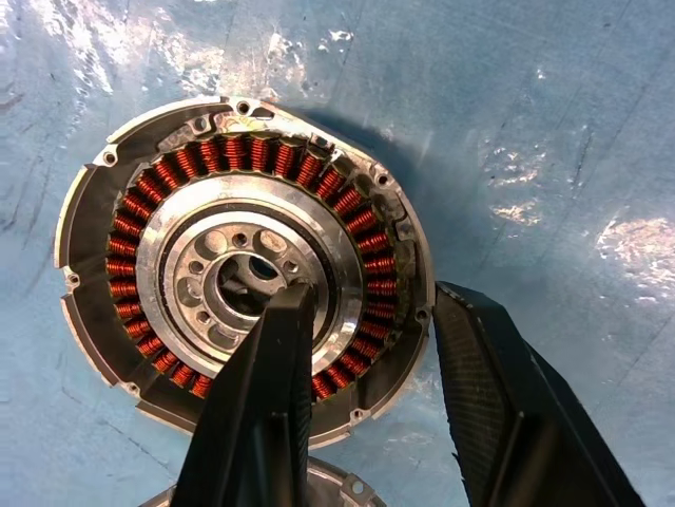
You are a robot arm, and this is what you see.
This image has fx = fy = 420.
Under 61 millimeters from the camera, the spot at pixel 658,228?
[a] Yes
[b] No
b
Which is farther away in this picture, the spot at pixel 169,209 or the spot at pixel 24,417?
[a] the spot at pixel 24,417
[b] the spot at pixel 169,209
a
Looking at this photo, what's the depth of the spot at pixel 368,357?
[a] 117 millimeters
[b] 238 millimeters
a
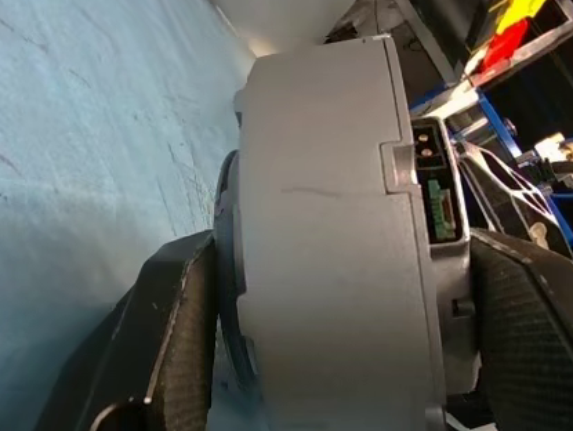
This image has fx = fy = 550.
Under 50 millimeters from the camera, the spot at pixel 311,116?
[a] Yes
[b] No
b
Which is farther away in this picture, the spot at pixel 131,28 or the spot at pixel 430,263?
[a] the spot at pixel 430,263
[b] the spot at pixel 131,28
b
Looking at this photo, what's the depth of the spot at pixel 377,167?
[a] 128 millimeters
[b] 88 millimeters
b
